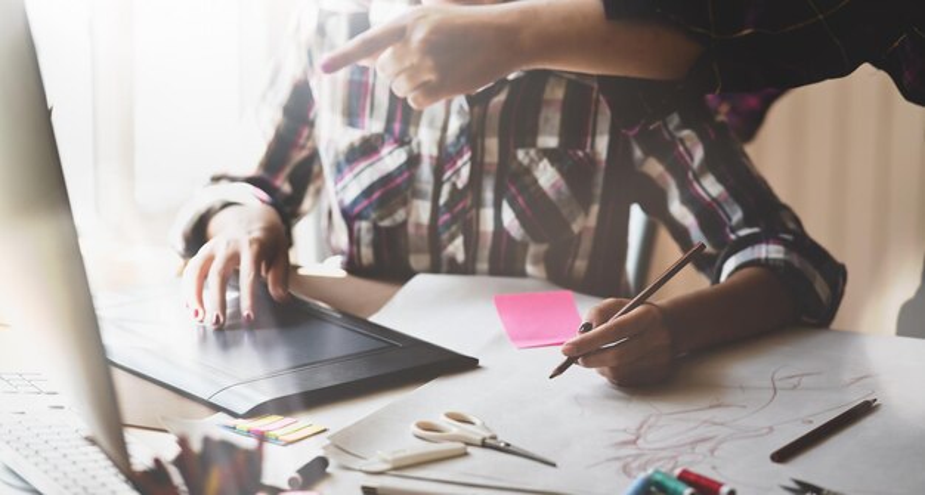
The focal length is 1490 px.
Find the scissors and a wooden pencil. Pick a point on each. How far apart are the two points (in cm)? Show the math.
Scissors: pixel (469, 435), depth ≈ 120.9 cm
Wooden pencil: pixel (640, 297), depth ≈ 130.8 cm
Difference in the image plane ≈ 18.6 cm
Depth difference = 130.8 - 120.9 = 9.9 cm
Straight-line distance = √(difference in the image plane² + depth difference²) = √(18.6² + 9.9²) = 21.1 cm
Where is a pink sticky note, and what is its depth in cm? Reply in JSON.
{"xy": [538, 318], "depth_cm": 140.9}
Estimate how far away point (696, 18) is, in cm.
132.3
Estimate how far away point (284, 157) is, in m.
1.461
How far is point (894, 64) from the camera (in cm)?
135.1
